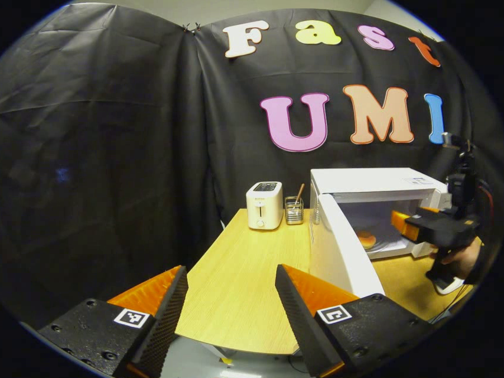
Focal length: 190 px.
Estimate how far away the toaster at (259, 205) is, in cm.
72.2
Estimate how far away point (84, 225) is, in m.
0.399
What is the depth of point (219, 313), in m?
0.327
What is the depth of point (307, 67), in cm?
67.3
